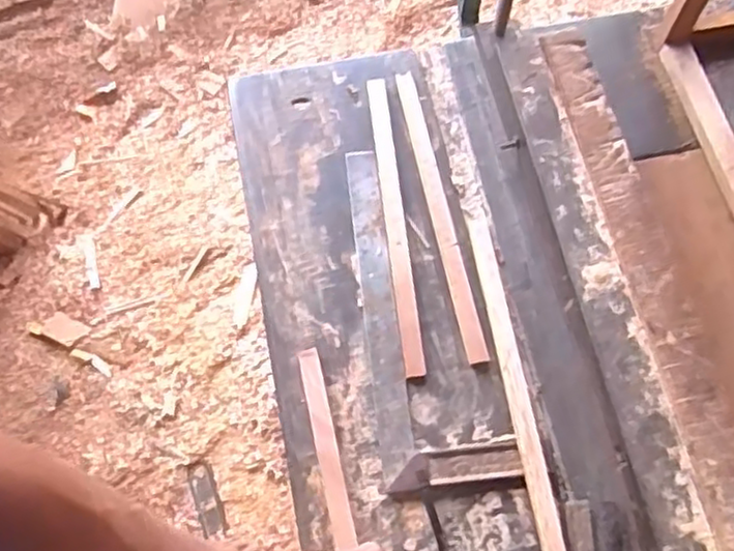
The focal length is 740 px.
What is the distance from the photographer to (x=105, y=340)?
1.34 m

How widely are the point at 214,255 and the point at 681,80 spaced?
36.56 inches

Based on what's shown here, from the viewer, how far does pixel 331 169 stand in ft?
2.22

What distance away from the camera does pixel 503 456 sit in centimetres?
57.9

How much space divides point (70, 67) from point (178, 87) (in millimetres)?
290

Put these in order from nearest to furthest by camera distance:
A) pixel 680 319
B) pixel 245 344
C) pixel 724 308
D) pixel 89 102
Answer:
pixel 680 319
pixel 724 308
pixel 245 344
pixel 89 102

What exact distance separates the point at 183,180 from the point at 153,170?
0.08 metres

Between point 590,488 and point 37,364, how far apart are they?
1082mm

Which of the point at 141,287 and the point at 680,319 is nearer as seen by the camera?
the point at 680,319

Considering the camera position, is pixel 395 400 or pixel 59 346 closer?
pixel 395 400

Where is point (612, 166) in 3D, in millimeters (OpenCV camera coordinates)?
(205, -91, 617)

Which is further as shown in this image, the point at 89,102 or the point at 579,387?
the point at 89,102

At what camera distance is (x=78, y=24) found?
67.21 inches

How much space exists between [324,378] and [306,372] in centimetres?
1.6

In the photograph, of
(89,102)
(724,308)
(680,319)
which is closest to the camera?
(680,319)

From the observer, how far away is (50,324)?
136.6 centimetres

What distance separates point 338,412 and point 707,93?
0.45 metres

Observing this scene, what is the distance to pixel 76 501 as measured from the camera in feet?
1.21

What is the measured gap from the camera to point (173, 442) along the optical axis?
1.27 metres

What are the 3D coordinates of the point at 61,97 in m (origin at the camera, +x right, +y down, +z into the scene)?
(-0.687, -0.399, 1.655)

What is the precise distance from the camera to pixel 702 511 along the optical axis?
1.726 ft

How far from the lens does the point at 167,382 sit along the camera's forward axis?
4.290 feet

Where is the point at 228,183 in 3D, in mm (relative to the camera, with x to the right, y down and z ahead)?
(-280, -185, 1488)
